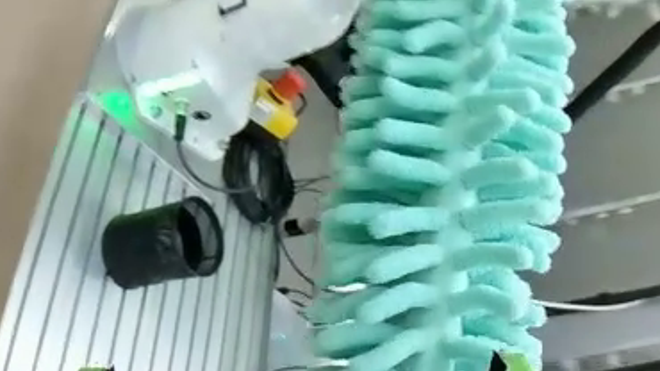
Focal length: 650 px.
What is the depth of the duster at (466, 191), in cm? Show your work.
True span ≈ 7.1 cm
Endpoints: (336, 171), (561, 207)
Apparent span = sqrt((561 - 336)^2 + (207 - 171)^2) = 228 px
Distance from the camera = focal length * true span / apparent span = 650 * 7.1 / 228 = 20.2 cm
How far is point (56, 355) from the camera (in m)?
0.57
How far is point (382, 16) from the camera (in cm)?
20.6
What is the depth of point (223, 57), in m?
0.69
